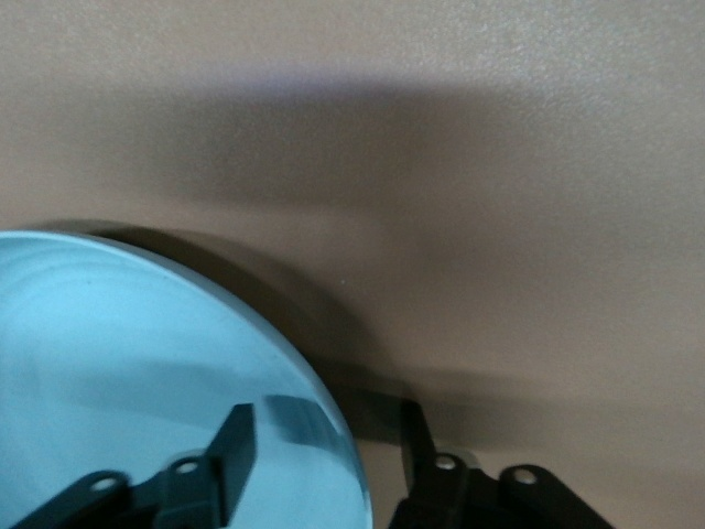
Find the distance between the blue plate at pixel (142, 374) and the camera. (in metres)
Answer: 0.165
Estimate the camera's range to the surface at (77, 418). (in metres)
Answer: 0.182
Give me the range from the camera to the desk at pixel (442, 166). (in metres)
Answer: 0.121
how far apart the desk at pixel (442, 166) and the surface at (468, 427)
(in metres)
Answer: 0.091
Am I right that the surface at (283, 402) is closer to the camera than the surface at (24, 457), or not? Answer yes or no.
Answer: yes
whether the surface at (150, 162) is farther from the viewer than the surface at (85, 444)
Answer yes or no.
Answer: no
